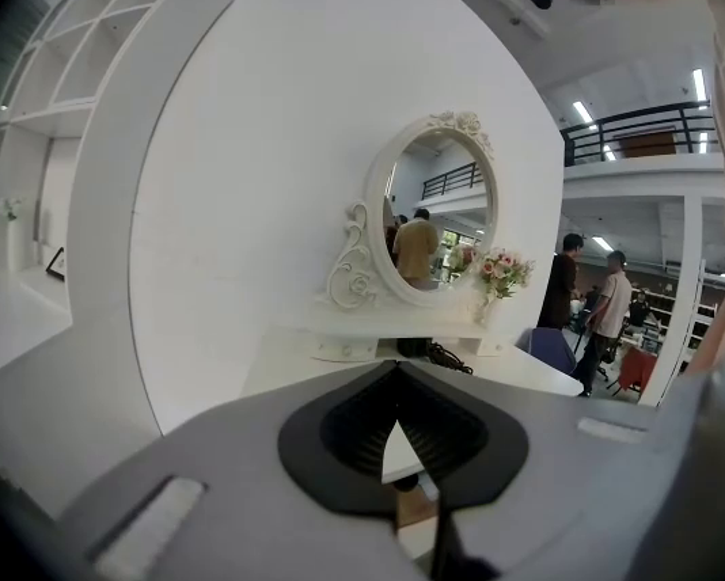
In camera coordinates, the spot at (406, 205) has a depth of 623 mm.
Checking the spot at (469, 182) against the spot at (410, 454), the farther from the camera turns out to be the spot at (469, 182).
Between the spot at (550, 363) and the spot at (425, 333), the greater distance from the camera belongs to the spot at (550, 363).
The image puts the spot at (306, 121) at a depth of 470 mm.
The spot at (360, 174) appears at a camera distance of 545 mm.
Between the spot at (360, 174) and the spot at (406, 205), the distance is 183 mm.
